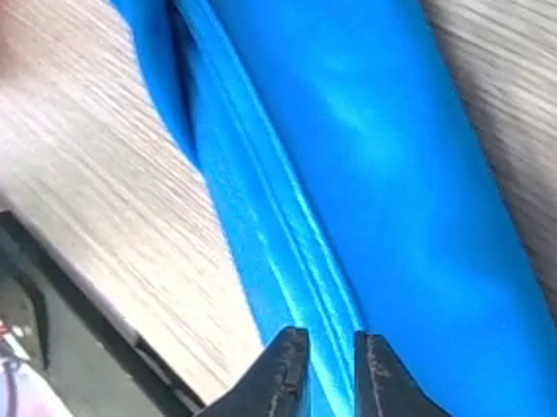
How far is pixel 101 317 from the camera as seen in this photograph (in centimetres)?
42.0

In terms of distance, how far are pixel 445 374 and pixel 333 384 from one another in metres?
0.038

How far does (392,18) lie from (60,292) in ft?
1.049

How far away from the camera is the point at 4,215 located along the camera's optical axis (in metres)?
0.464

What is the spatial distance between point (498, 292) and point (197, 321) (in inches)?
6.73

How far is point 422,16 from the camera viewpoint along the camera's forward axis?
159mm

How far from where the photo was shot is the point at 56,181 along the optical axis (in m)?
0.378

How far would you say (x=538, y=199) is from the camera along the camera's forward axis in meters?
0.156

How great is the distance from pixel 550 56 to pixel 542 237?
0.038 meters

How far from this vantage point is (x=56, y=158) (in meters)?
0.367

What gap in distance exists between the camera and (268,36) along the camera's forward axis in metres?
0.177

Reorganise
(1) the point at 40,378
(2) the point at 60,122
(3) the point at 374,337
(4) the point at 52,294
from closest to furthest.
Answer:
(3) the point at 374,337
(2) the point at 60,122
(4) the point at 52,294
(1) the point at 40,378

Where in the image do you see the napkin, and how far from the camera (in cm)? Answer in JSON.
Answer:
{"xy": [339, 119], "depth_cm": 17.0}

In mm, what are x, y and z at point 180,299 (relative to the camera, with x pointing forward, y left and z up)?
(314, 39, -37)

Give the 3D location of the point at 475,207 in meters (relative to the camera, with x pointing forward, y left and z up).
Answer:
(0.159, -0.041, 0.000)

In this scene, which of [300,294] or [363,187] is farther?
[300,294]

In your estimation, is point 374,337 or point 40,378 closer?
point 374,337

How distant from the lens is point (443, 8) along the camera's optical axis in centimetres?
16.0
